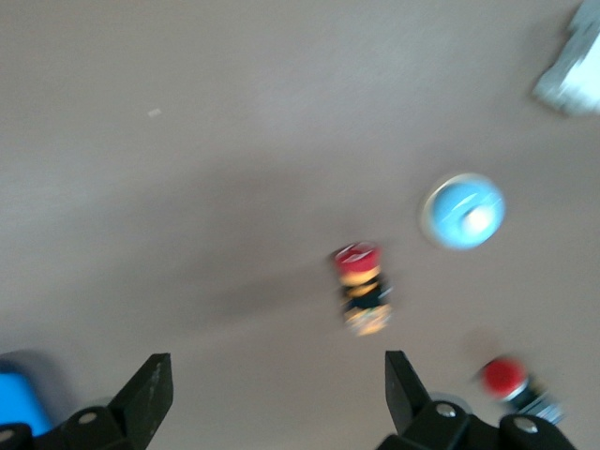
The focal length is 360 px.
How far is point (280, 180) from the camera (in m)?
0.324
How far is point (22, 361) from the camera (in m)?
0.369
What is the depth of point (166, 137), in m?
0.315
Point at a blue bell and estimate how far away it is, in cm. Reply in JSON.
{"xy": [462, 212], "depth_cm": 29.7}
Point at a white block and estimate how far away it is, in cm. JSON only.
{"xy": [569, 79], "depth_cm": 27.1}
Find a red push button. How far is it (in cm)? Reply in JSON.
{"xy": [511, 380], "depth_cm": 34.4}
